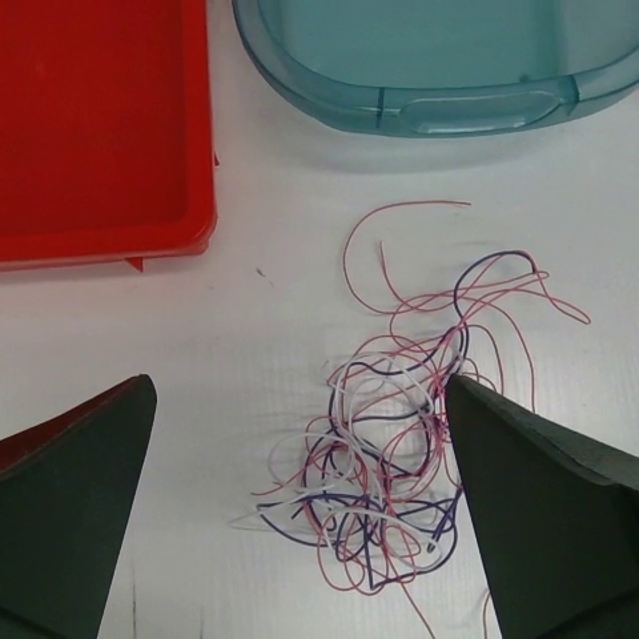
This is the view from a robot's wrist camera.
Q1. Where does the teal plastic tub at (385, 67) sit laterally compared with the fingertips?
A1. The lateral shift required before the jaws line up with the teal plastic tub at (385, 67) is 7.1 centimeters to the right.

Q2. Can you tell me the distance from the gripper's fingers to the red plastic tray at (44, 125)?
A2. Right now, the red plastic tray at (44, 125) is 31.7 centimeters from the gripper tips.

Q3. What advance is still needed to bring the fingertips level with the teal plastic tub at (385, 67)?
A3. The axial distance from the jaws to the teal plastic tub at (385, 67) is 28.6 centimeters.

